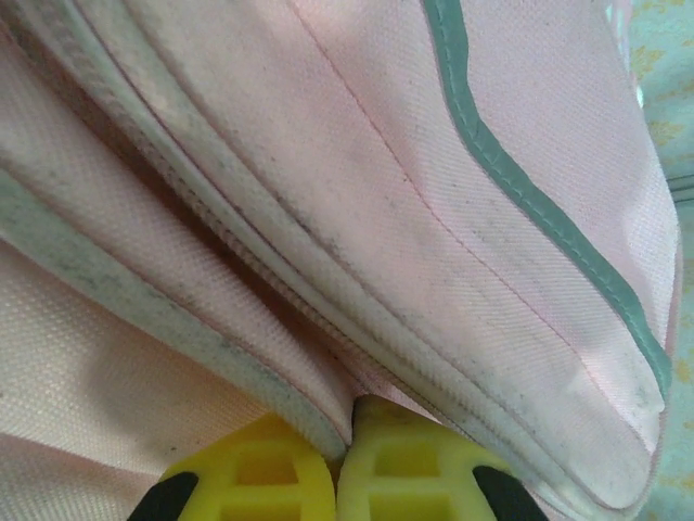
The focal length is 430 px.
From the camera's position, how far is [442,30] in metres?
0.088

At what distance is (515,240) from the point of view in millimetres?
109

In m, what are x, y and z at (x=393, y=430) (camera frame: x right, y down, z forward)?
(0.009, 0.030, 0.075)

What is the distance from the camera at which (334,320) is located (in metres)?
0.079

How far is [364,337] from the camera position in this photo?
8.1 cm

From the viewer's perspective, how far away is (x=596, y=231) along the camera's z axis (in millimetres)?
139

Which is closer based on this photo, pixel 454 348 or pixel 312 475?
pixel 312 475

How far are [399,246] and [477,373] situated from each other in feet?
0.104

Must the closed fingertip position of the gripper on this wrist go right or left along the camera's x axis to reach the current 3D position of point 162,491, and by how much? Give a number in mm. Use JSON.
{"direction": "left", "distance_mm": 26}

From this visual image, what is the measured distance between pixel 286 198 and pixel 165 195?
1.9 centimetres

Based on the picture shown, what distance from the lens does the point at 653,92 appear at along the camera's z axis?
0.498m

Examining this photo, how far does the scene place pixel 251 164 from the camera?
0.067 meters

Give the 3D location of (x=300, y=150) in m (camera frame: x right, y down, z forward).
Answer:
(-0.007, -0.019, 0.073)

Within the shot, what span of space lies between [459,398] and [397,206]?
0.134 feet

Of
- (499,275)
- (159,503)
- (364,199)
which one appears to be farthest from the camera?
(499,275)

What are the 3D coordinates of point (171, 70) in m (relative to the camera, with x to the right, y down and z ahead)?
(-0.024, -0.027, 0.060)

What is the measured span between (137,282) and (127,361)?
0.028m

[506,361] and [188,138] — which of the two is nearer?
[188,138]

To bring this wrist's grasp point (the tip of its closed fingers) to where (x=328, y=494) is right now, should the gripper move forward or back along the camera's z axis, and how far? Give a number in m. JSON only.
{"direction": "back", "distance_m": 0.036}

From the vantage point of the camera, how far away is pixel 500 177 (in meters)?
0.107

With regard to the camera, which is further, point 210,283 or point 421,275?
point 421,275

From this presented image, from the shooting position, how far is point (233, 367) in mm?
69

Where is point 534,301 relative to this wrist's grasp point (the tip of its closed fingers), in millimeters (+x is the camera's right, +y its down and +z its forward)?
(49, -24, 18)

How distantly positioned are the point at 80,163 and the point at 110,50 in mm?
16

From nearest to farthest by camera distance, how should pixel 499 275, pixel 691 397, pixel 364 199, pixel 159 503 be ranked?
pixel 159 503
pixel 364 199
pixel 499 275
pixel 691 397

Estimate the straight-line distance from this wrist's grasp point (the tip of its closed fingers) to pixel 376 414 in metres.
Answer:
0.016
